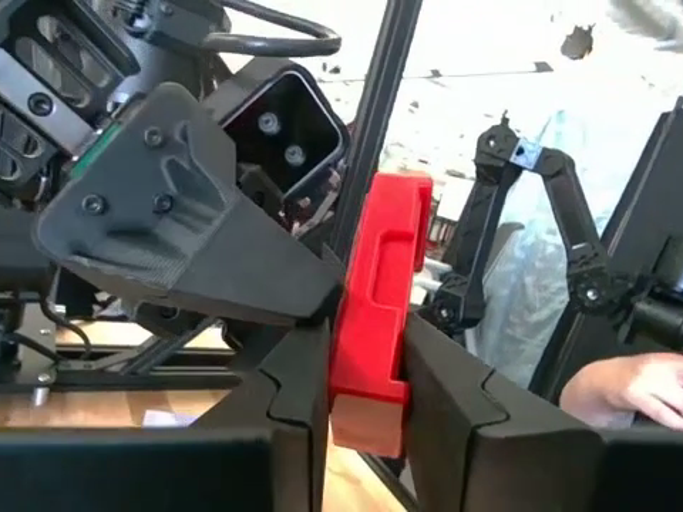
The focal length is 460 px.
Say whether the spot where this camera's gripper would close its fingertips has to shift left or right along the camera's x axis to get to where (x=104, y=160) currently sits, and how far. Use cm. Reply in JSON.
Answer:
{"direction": "left", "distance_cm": 6.3}

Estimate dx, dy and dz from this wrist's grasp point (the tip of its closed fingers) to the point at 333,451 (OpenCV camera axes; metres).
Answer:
(-0.013, 0.195, 0.393)

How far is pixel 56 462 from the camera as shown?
33mm

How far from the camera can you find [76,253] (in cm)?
10.6

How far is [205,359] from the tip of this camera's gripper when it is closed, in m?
0.507

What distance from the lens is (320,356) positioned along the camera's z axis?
0.261 ft

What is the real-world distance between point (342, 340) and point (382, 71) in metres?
0.496

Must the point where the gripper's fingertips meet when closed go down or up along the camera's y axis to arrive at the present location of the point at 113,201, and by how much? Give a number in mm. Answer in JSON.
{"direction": "up", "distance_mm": 34}

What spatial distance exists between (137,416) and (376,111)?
16.66 inches

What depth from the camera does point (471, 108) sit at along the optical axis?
277.9 cm

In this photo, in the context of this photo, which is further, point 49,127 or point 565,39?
point 565,39

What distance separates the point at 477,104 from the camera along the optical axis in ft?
9.056

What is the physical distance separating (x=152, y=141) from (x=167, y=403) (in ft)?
1.482

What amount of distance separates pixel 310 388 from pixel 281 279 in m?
0.042

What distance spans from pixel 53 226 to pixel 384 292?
79 mm

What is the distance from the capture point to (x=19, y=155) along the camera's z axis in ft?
0.382

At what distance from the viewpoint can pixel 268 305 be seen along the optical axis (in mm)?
102

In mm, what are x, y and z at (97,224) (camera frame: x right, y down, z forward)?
(-60, -8, 109)

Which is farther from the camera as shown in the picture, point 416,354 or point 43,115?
point 43,115

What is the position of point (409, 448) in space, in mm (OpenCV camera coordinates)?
(12, 35, 84)

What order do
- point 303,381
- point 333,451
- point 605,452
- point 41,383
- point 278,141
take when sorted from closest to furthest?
1. point 605,452
2. point 303,381
3. point 278,141
4. point 41,383
5. point 333,451

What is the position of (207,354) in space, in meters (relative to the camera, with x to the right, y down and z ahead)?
(-0.171, 0.125, 0.573)

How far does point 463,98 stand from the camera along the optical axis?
280.6 centimetres

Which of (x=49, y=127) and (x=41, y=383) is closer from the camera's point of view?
(x=49, y=127)

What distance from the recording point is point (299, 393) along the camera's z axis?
0.218 feet

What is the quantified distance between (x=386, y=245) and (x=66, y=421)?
45.1cm

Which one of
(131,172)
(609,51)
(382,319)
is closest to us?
(382,319)
